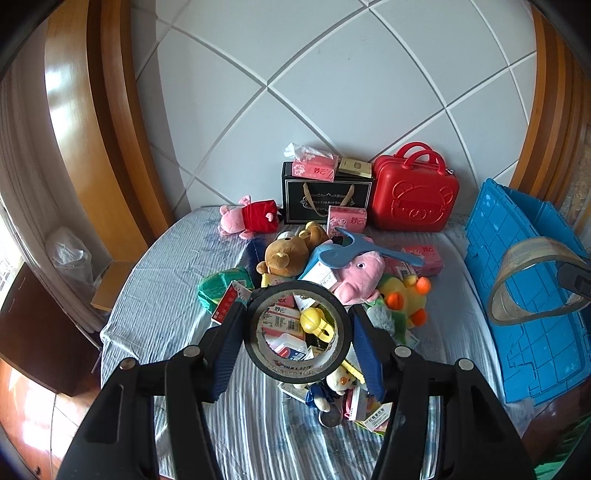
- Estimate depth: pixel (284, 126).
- 25.2 inches.
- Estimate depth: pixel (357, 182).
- 24.9 inches.
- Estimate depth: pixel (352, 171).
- 24.9 inches.
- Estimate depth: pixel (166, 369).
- 2.5 inches.
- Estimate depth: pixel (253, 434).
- 12.8 inches.
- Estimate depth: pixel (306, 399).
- 13.3 inches.
